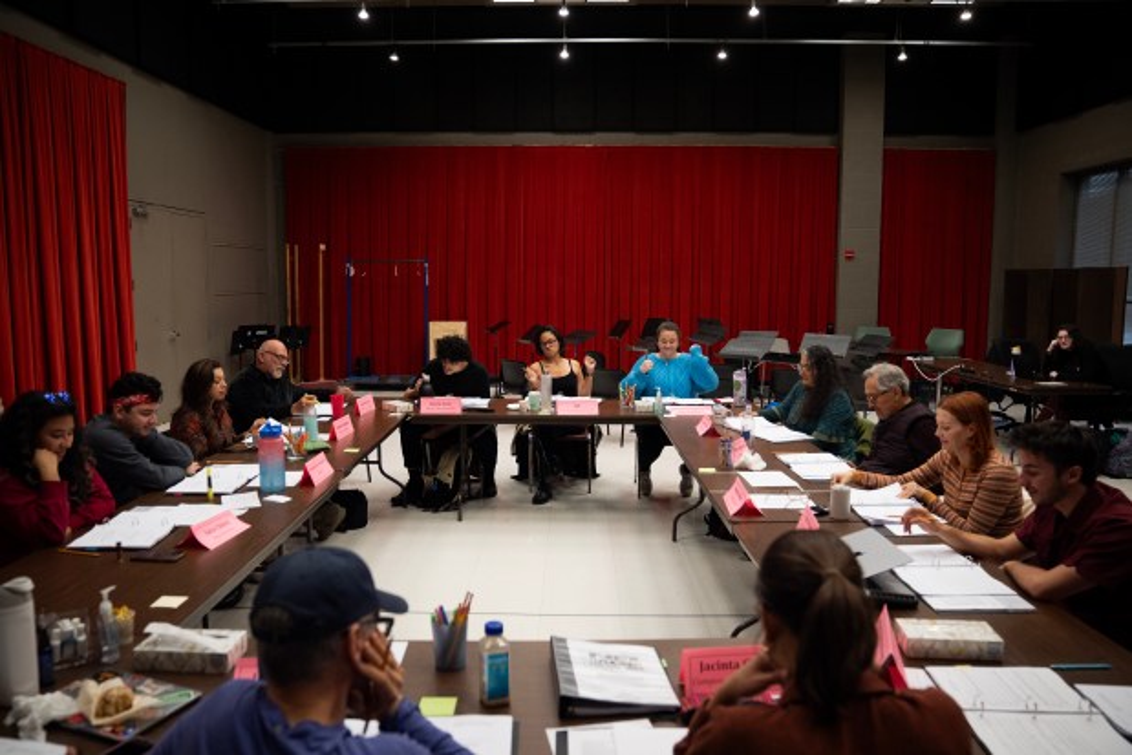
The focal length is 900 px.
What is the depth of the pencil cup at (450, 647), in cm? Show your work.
Endpoints: (450, 623), (450, 672)
Real size ≈ 10.9 cm
Apparent size = 672 - 623 = 49 px
Distance from the camera = focal length · real size / apparent size = 900 · 10.9 / 49 = 200.2 cm
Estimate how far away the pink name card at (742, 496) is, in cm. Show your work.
Endpoints: (736, 477), (759, 516)
Real size ≈ 16.2 cm
Apparent size = √((759 - 736)² + (516 - 477)²) = 45 px
Distance from the camera = focal length · real size / apparent size = 900 · 16.2 / 45 = 324.0 cm
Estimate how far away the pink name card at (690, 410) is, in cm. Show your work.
Endpoints: (666, 411), (711, 410)
Real size ≈ 29.1 cm
Apparent size = √((711 - 666)² + (411 - 410)²) = 45 px
Distance from the camera = focal length · real size / apparent size = 900 · 29.1 / 45 = 582.0 cm
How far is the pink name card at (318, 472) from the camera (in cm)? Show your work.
Endpoints: (318, 453), (318, 487)
Real size ≈ 14.1 cm
Apparent size = 487 - 453 = 34 px
Distance from the camera = focal length · real size / apparent size = 900 · 14.1 / 34 = 373.2 cm
